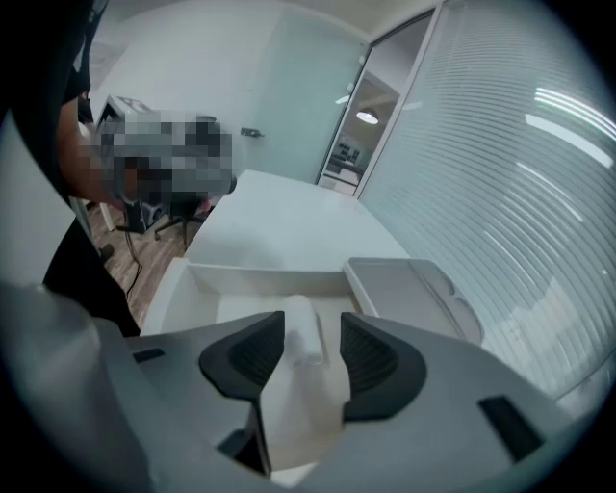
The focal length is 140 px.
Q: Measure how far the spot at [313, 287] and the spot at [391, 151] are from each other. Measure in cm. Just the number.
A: 73.6
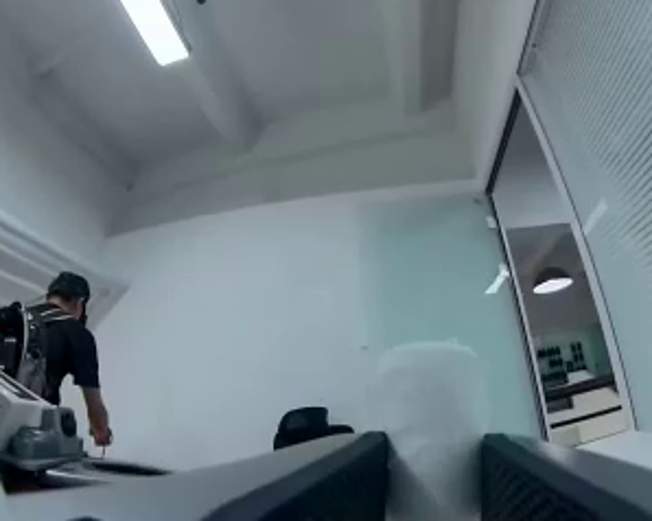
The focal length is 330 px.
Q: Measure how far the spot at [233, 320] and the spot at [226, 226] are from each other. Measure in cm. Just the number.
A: 66.8
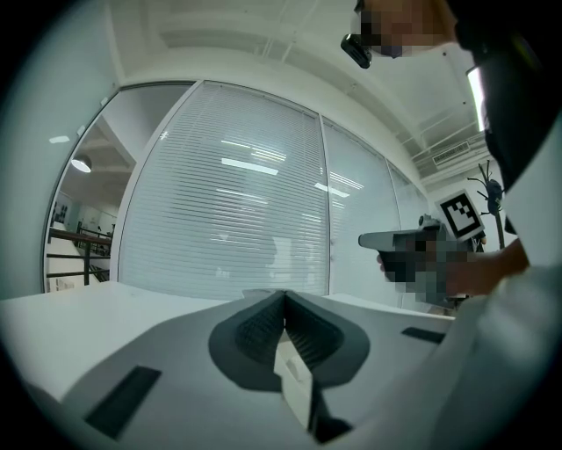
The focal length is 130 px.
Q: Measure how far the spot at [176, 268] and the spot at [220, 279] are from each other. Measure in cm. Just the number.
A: 19.7
